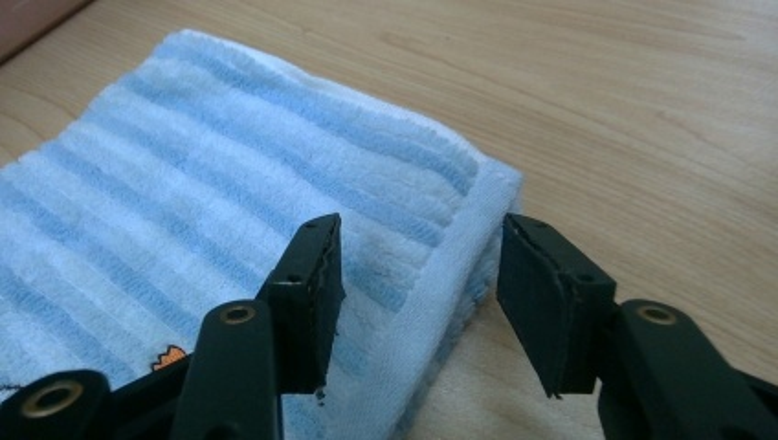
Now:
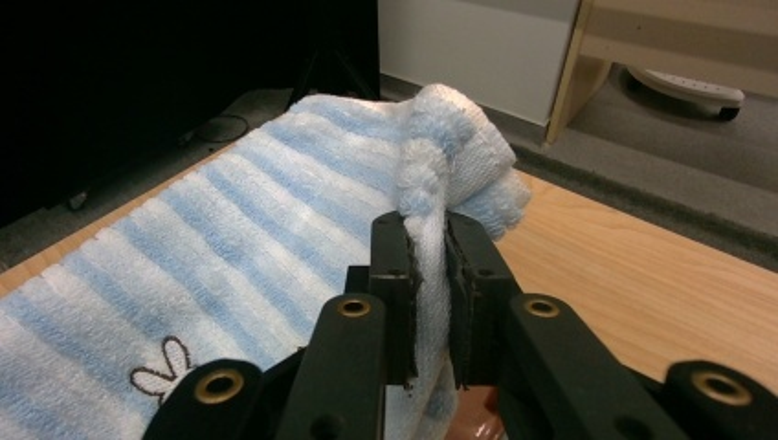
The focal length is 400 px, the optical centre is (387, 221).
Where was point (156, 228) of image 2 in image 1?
out of view
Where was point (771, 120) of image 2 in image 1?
out of view
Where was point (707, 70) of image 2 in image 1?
out of view
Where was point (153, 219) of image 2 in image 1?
out of view
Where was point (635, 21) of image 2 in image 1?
out of view
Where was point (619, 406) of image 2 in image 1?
on the gripper
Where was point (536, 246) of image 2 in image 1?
out of view
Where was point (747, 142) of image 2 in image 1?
out of view
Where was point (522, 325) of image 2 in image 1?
on the gripper
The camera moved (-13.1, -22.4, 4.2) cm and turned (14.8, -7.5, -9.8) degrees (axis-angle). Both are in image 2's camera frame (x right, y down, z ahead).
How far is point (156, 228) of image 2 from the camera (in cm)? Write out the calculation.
In image 1: out of view, so can't triangulate
Depth by eye ~ 13.8 cm
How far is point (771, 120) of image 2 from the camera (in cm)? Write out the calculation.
In image 1: out of view, so can't triangulate
Depth by eye ~ 137.7 cm
